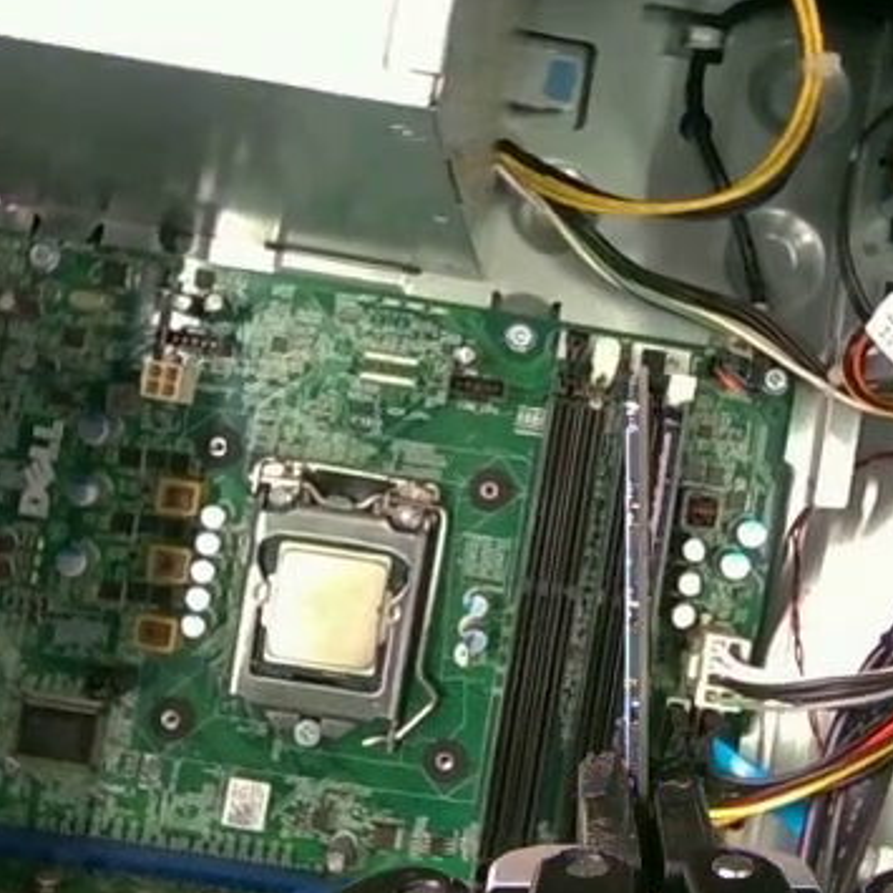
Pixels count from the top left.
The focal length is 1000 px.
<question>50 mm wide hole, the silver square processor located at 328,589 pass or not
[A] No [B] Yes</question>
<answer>B</answer>
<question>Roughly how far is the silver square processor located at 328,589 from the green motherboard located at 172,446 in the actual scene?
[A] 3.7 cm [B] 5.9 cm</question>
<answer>B</answer>
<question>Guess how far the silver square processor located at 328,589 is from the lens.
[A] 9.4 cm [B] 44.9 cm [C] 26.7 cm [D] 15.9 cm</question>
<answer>C</answer>
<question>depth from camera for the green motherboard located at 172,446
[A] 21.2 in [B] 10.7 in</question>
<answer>B</answer>
